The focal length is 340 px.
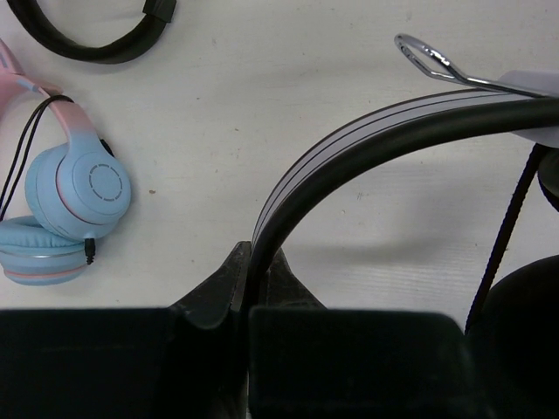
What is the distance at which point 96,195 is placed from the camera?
284mm

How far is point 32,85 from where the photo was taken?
0.296 m

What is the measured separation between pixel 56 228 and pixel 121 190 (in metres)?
0.061

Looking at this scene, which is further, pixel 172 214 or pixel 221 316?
pixel 172 214

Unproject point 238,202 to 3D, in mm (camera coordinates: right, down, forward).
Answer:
(-33, -9, 323)

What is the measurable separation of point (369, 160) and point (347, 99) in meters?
0.225

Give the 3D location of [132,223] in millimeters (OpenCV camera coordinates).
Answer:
(-143, 10, 348)

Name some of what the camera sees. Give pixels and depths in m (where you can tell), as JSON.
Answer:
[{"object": "headband", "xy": [367, 140], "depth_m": 0.088}, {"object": "exposed wire slider", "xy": [437, 61]}]

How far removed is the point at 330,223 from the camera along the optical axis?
30.8 centimetres

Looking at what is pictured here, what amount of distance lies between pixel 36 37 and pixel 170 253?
23.1cm

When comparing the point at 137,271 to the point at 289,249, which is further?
the point at 137,271

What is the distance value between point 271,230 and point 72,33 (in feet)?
1.172

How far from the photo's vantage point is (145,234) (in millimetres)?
347

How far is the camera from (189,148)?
1.070 feet

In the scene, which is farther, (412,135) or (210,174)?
(210,174)

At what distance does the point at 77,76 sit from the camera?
34.0 centimetres

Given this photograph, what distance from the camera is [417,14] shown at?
0.896ft

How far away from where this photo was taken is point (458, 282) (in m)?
0.292
